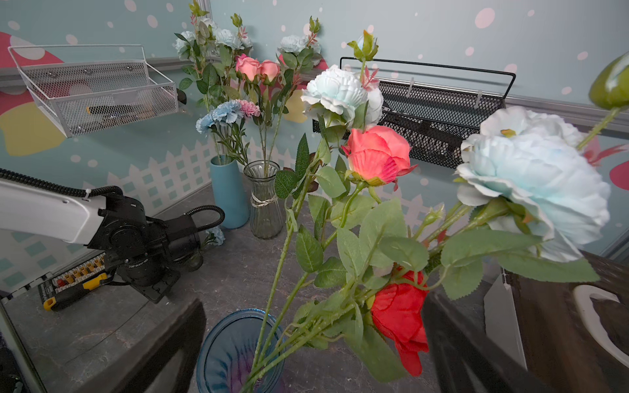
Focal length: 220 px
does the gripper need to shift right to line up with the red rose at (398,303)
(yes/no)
Yes.

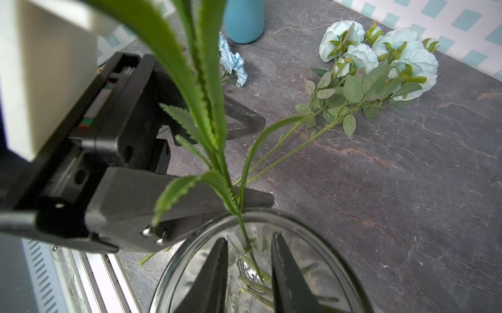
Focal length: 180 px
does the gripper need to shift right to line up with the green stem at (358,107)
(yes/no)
Yes.

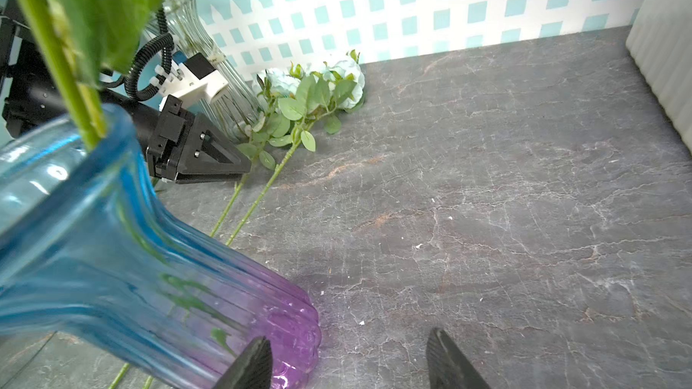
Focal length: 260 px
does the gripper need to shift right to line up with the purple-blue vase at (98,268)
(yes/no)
No.

